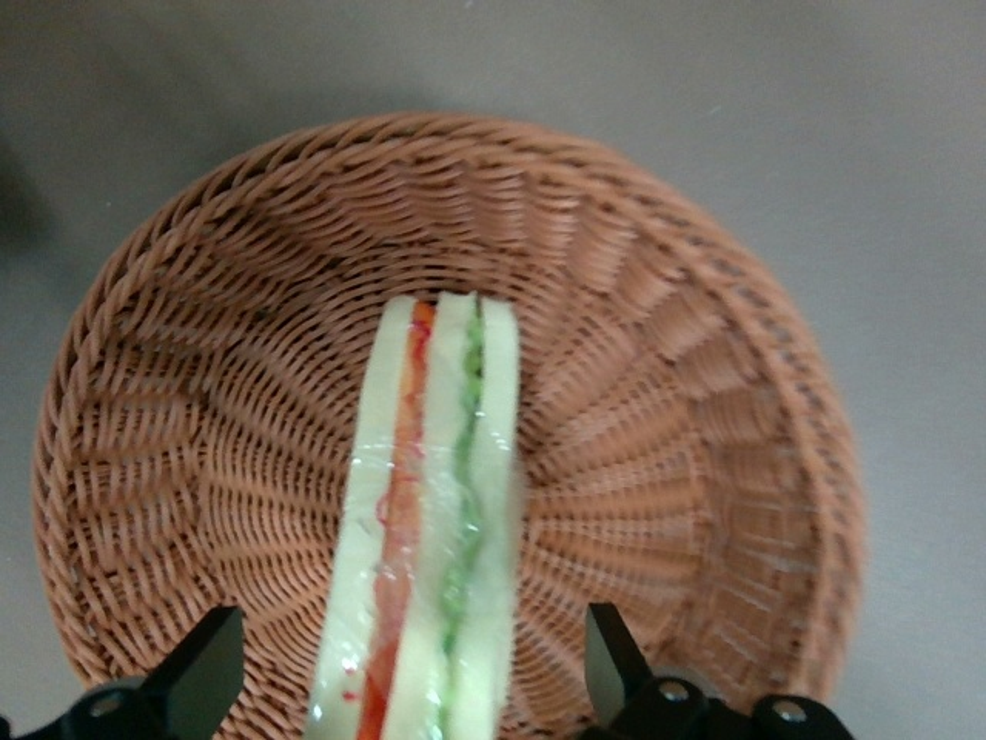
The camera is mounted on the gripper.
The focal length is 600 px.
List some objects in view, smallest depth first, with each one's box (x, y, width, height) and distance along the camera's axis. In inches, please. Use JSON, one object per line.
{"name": "wrapped sandwich", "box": [305, 293, 216, 447], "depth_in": 6.1}
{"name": "brown wicker basket", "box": [34, 114, 830, 624], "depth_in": 9.2}

